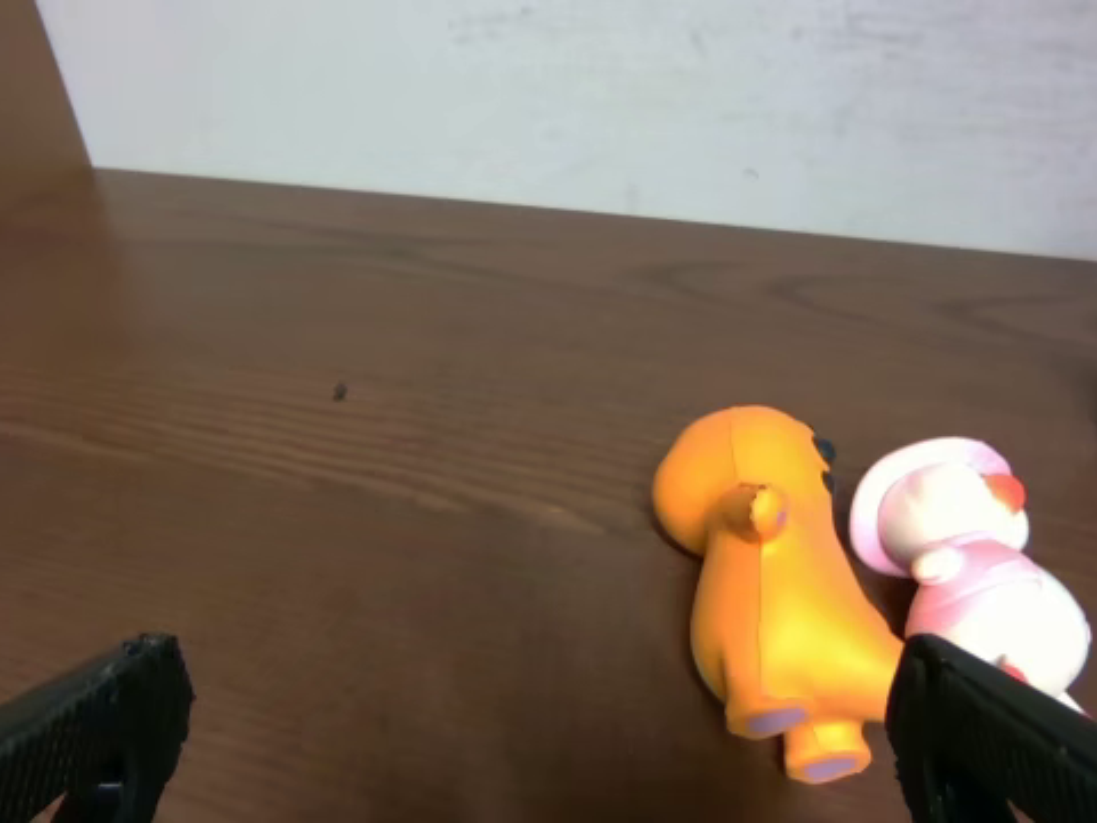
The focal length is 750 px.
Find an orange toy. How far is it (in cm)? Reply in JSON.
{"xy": [798, 650], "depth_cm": 22.3}
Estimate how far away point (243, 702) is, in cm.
25.9
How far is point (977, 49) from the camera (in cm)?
48.6
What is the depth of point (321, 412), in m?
0.393
